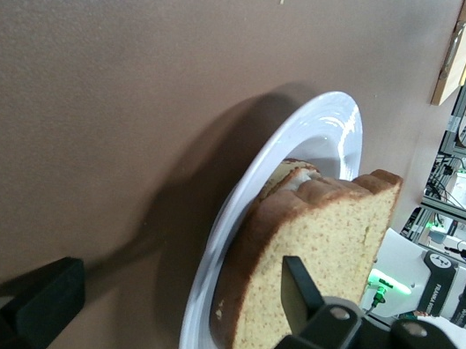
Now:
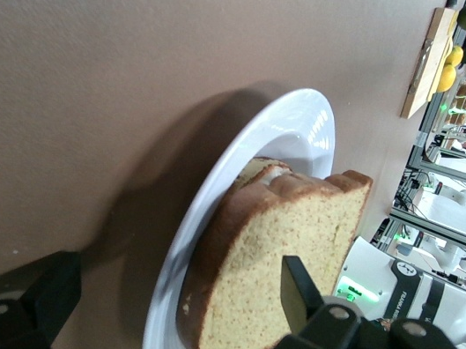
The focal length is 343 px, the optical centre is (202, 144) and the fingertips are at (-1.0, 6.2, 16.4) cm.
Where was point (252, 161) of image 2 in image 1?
[280, 165]
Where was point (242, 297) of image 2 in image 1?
[273, 302]
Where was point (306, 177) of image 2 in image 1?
[335, 181]
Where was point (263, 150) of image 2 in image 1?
[291, 153]
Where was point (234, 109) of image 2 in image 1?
[261, 114]
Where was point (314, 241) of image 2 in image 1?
[343, 244]
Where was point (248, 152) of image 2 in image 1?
[277, 158]
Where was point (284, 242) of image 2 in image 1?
[314, 247]
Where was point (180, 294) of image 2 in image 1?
[213, 299]
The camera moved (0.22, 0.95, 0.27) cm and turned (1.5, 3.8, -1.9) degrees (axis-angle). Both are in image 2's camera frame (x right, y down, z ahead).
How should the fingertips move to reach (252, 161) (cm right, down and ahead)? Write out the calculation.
In image 1: (280, 165)
Lens distortion: small
Corrected for the turn = (280, 165) rotated by (-1.5, -3.8, 1.9) degrees = (256, 176)
Shift in y = 176 - 161 = 15 px
Pixels from centre = 176 - 144 = 32 px
Depth = (focal length × move down - pixels from centre × move ahead) / shift = (343 × 0.95 - 32 × 0.27) / 15 = (325.85 - 8.64) / 15 = 317.21 / 15 = 21.1 cm
Right of the camera = (x - centre x) × depth / focal length = (252 - 202) × 21.1 / 343 = 3.1 cm
Down from the camera = (y - centre y) × depth / focal length = (161 - 144) × 21.1 / 343 = 1.0 cm
Offset = (right, down, depth) - fingertips = (3.1, 1.0, 21.1) - (-1.0, 6.2, 16.4) = (4.1, -5.2, 4.7) cm
Is that point where the fingertips would close? no
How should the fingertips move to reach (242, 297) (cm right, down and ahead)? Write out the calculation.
In image 1: (273, 302)
Lens distortion: small
Corrected for the turn = (273, 302) rotated by (-1.5, -3.8, 1.9) degrees = (245, 313)
Shift in y = 313 - 297 = 16 px
Pixels from centre = 313 - 144 = 169 px
Depth = (focal length × move down - pixels from centre × move ahead) / shift = (343 × 0.95 - 169 × 0.27) / 16 = (325.85 - 45.63) / 16 = 280.22 / 16 = 17.5 cm
Right of the camera = (x - centre x) × depth / focal length = (242 - 202) × 17.5 / 343 = 2.0 cm
Down from the camera = (y - centre y) × depth / focal length = (297 - 144) × 17.5 / 343 = 7.8 cm
Offset = (right, down, depth) - fingertips = (2.0, 7.8, 17.5) - (-1.0, 6.2, 16.4) = (3.0, 1.6, 1.1) cm
Is that point where the fingertips would close? maybe
